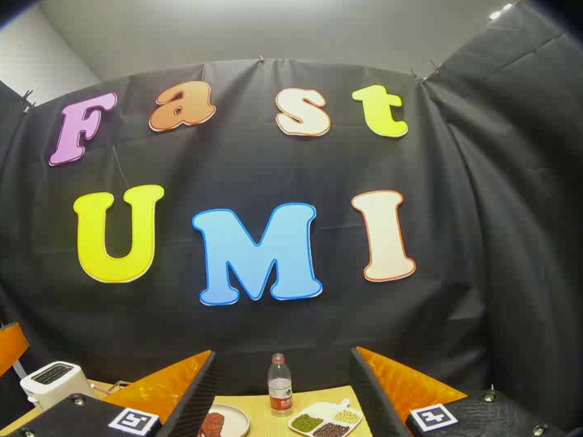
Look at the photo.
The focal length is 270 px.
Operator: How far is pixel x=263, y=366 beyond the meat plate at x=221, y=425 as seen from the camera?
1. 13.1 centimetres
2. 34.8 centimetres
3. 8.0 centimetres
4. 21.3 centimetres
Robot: 4
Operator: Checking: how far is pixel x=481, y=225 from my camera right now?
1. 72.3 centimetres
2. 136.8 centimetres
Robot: 1
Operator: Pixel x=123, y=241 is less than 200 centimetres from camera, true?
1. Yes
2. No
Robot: 1
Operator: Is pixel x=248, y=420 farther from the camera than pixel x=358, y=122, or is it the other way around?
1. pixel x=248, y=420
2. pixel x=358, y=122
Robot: 2
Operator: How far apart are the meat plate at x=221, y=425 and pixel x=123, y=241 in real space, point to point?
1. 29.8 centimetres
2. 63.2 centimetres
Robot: 2
